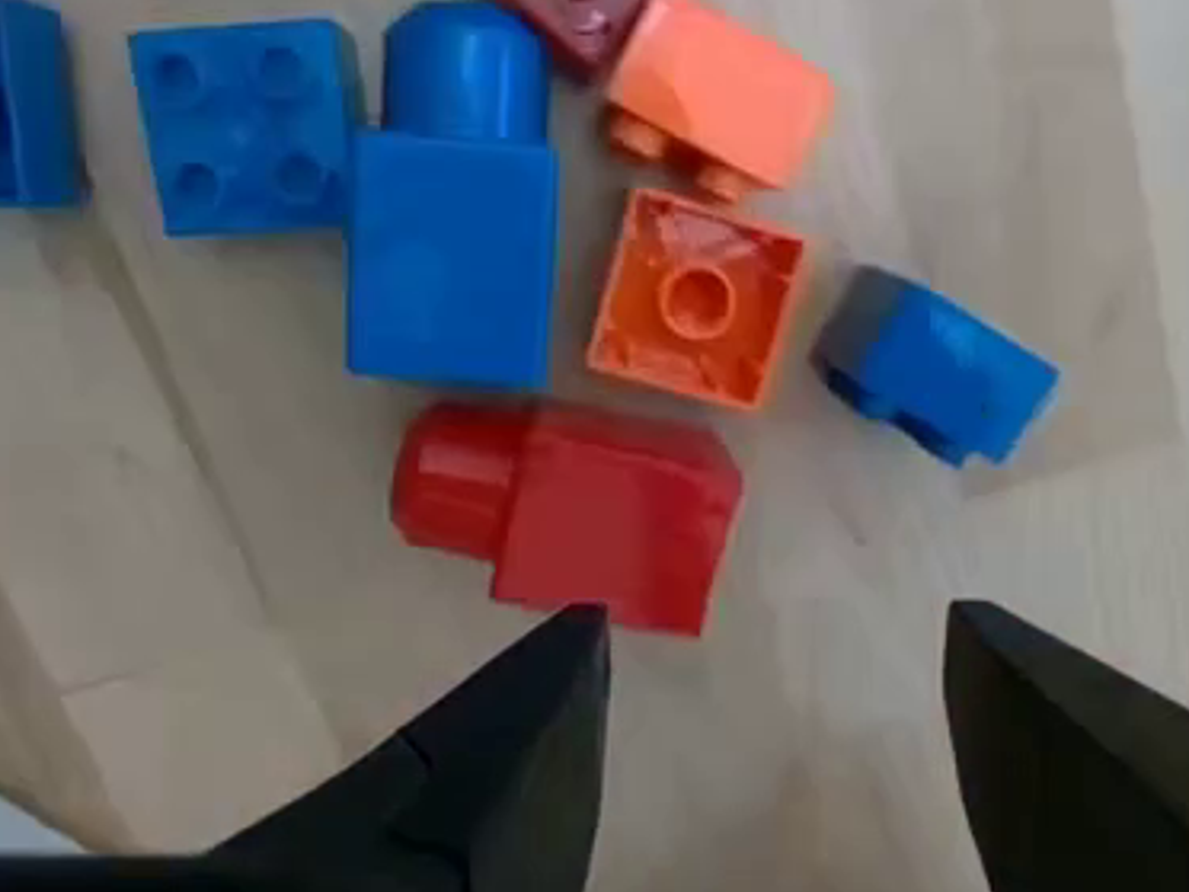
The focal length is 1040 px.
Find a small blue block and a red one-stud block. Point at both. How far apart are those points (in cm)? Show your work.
Small blue block: pixel (250, 87), depth ≈ 16.2 cm
Red one-stud block: pixel (580, 493), depth ≈ 17.6 cm
Difference across the image ≈ 8.2 cm
Depth difference = 17.6 − 16.2 = 1.4 cm
Straight-line distance = √(difference across the image² + depth difference²) = √(8.2² + 1.4²) = 8.3 cm
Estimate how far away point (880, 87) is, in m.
0.192
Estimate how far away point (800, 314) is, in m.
0.202
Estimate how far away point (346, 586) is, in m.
0.206
